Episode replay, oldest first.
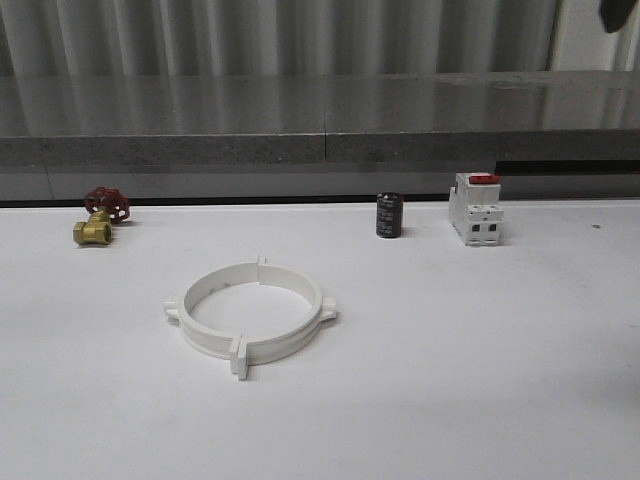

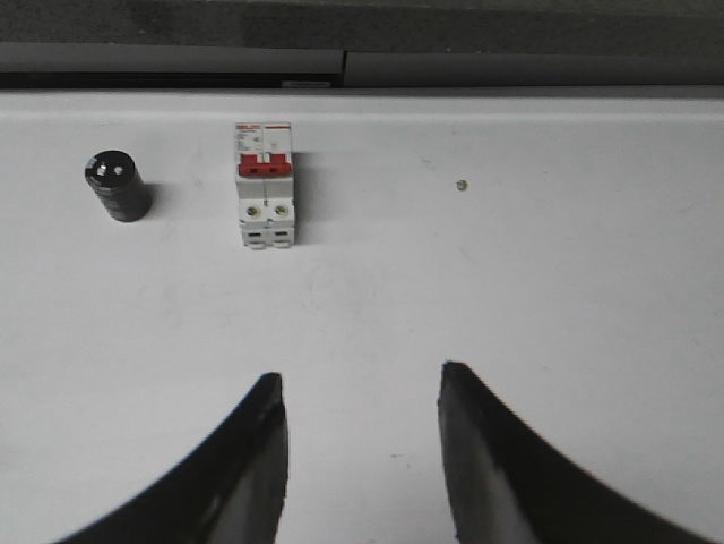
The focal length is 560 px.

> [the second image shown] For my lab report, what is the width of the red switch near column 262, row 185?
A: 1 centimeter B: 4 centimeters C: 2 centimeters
B
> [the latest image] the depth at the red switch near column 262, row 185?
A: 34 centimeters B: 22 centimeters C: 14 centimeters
A
